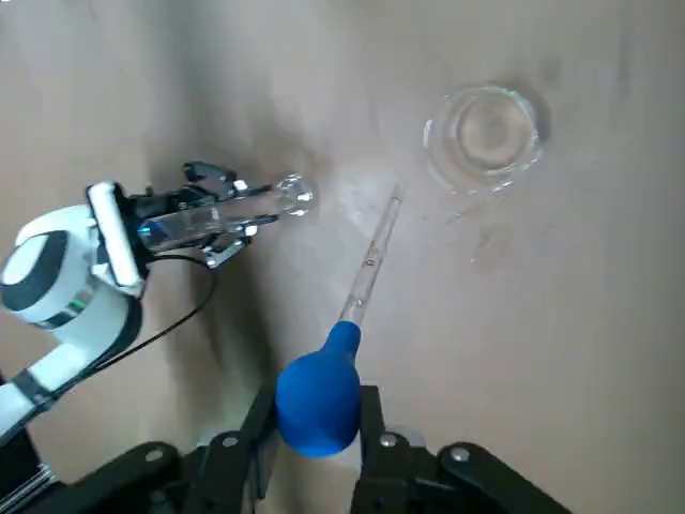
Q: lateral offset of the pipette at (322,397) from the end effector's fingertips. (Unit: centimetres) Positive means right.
0.2
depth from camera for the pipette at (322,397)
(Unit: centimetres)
13.3
